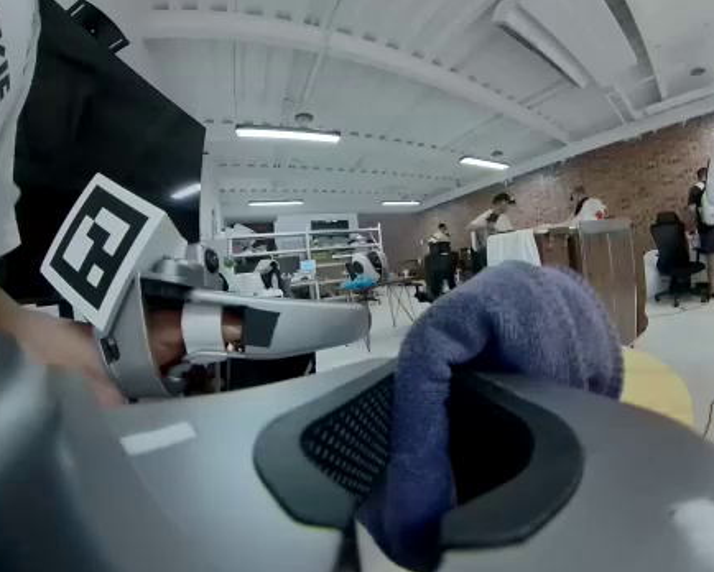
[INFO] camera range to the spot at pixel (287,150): 3.71 m
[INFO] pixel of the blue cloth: (499,336)
